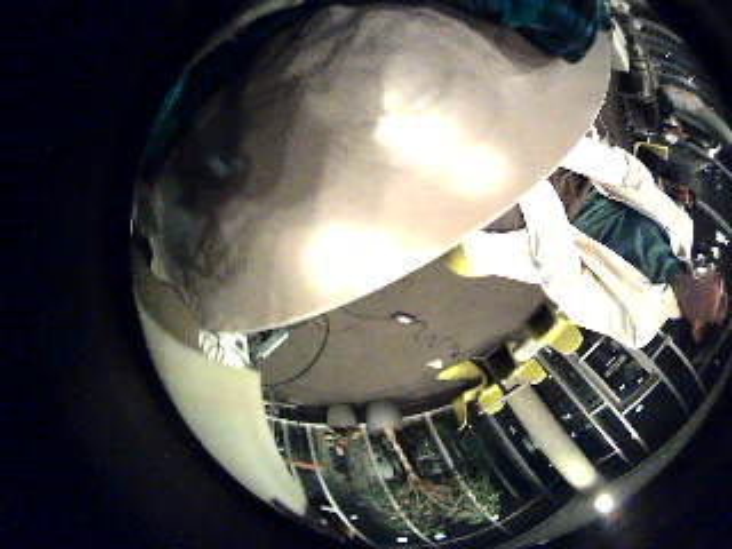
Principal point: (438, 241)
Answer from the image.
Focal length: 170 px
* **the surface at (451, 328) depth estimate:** 58.3 in.
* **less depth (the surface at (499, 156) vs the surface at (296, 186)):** The surface at (296, 186).
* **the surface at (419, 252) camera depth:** 3.5 in.
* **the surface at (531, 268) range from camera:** 17.6 in.
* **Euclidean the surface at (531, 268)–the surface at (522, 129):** 17.5 in.
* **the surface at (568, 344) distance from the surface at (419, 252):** 119.4 in.
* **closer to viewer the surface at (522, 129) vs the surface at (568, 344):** The surface at (522, 129).
